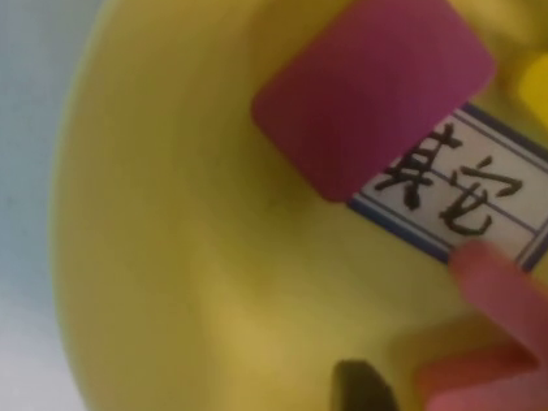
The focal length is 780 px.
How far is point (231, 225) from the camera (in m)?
0.140
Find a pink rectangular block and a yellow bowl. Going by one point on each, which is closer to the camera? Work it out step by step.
Pink rectangular block: pixel (398, 60), depth ≈ 11.8 cm
Yellow bowl: pixel (216, 288), depth ≈ 14.2 cm
Compare the depths: 11.8 < 14.2
Closer to the camera: pink rectangular block
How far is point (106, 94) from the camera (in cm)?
9.6
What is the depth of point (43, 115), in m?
0.142
